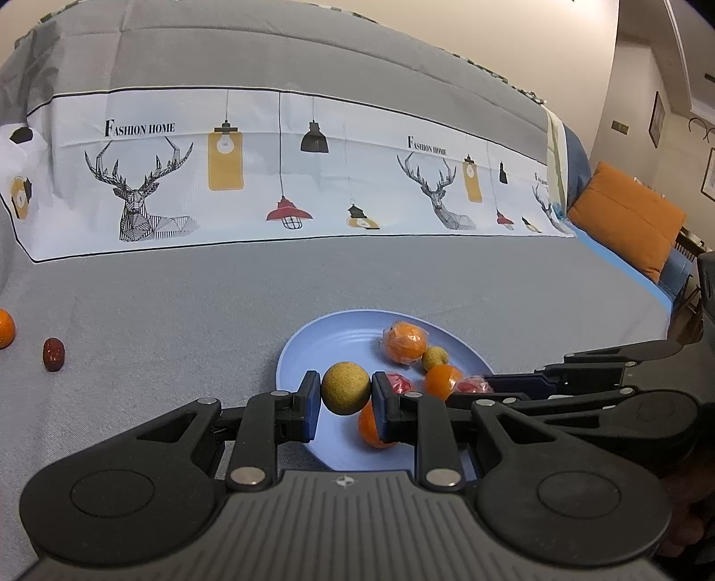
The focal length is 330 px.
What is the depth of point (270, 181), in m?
0.544
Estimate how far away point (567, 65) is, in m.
1.080
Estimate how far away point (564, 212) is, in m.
1.208
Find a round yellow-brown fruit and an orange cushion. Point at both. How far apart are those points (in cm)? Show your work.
Round yellow-brown fruit: at (346, 382), depth ≈ 14.1 cm
Orange cushion: at (619, 212), depth ≈ 104.6 cm
Gap across the image ≈ 124.7 cm
Depth gap = 104.6 − 14.1 = 90.5 cm
Straight-line distance = √(gap across the image² + depth gap²) = √(124.7² + 90.5²) = 154.1 cm
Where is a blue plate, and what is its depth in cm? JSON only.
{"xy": [346, 335], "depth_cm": 32.3}
